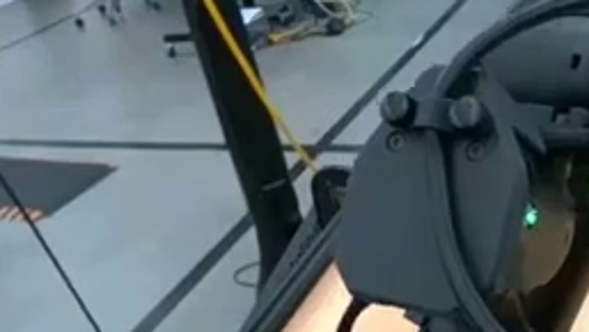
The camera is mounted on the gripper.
Could you estimate how much farther point (10, 273) is from the camera than point (434, 172)? In cm, please. Answer in JSON.
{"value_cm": 262}

Q: distance between point (118, 198) and point (399, 269)? In cm, please. Answer in JSON.
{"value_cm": 309}

What's the distance between point (434, 172) and point (10, 273)? In cm, please. Answer in JSON.
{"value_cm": 286}

Less than 200 cm between the lens and point (173, 179)? Answer in JSON.
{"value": false}

